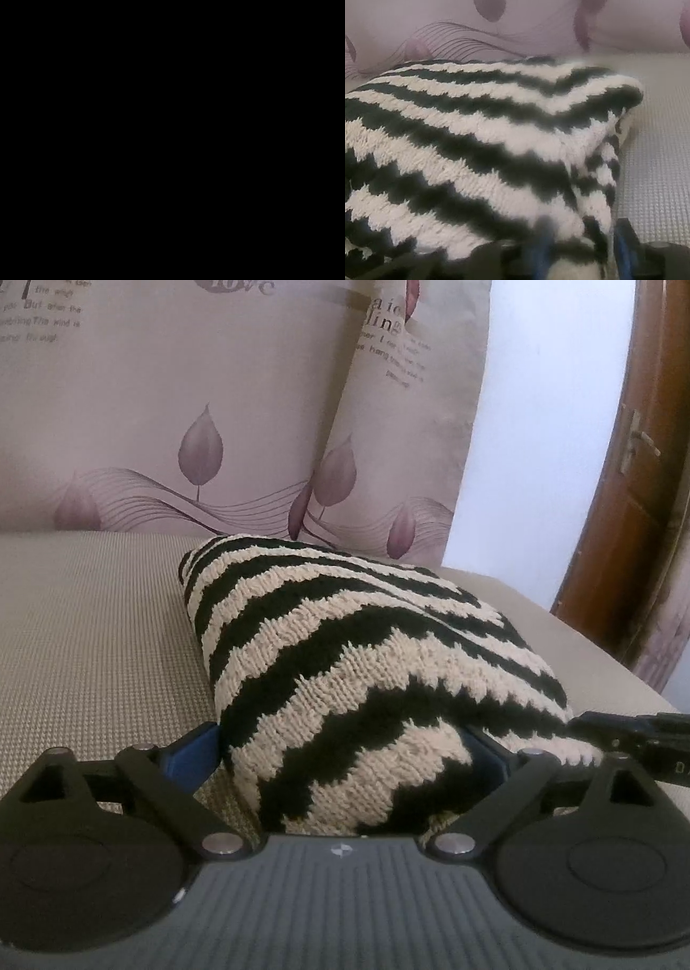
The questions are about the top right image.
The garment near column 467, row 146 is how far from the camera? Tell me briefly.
Looks like 19.1 cm.
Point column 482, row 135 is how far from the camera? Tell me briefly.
Looks like 19.7 cm.
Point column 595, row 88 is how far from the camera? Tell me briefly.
Looks like 23.8 cm.
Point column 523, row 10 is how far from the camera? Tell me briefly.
Looks like 51.9 cm.
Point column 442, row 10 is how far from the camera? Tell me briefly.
Looks like 55.6 cm.
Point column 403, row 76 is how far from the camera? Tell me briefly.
Looks like 27.5 cm.
